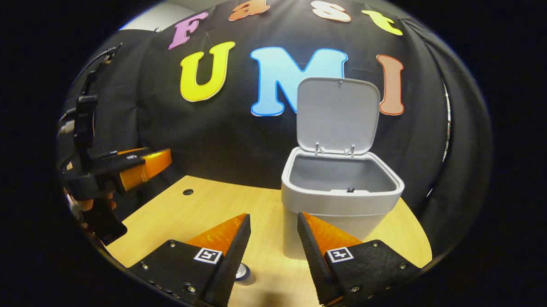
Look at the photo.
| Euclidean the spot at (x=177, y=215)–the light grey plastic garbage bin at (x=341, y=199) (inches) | 21.8 |
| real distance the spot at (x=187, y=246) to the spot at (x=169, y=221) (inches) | 19.9 |
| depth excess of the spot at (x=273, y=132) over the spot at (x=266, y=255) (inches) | 8.2 |
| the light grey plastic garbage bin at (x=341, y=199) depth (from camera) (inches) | 6.9 |
